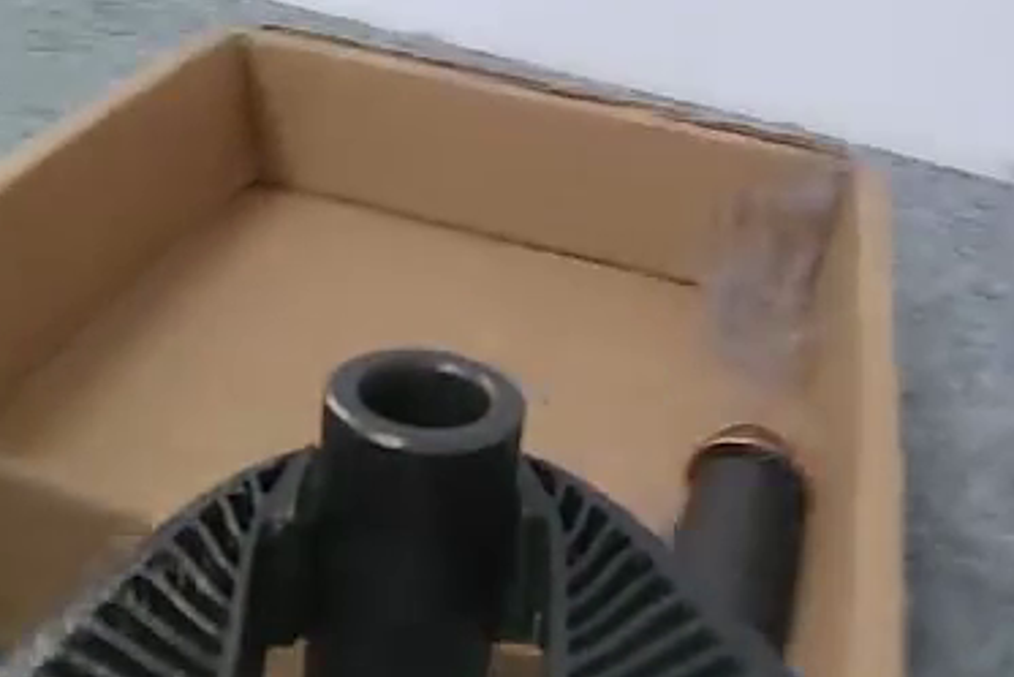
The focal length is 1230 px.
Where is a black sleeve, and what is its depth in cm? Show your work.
Position in the image: (409, 569)
Endpoints: (304, 550), (519, 556)
Size in pixels = √((519 - 304)² + (556 - 550)²) = 215 px
Physical size ≈ 2.1 cm
Distance from the camera = focal length · physical size / size in pixels = 1230 · 2.1 / 215 = 12.0 cm
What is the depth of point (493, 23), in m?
0.434
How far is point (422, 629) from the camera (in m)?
0.116
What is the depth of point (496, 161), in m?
0.309
